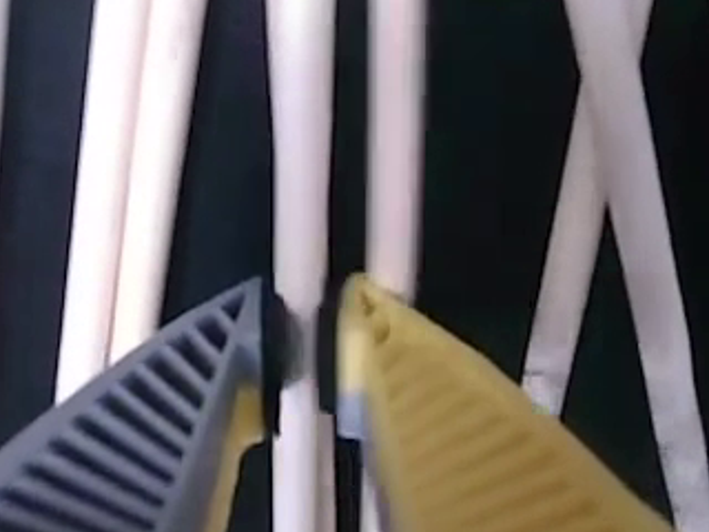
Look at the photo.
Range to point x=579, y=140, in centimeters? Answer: About 12.2 centimeters
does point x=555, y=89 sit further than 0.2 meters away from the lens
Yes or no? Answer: No
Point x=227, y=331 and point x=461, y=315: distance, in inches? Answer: About 1.4 inches
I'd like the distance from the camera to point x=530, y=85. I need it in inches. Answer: About 4.7 inches
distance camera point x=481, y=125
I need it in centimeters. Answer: About 12.2 centimeters
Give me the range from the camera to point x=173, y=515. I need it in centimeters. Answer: About 9.4 centimeters
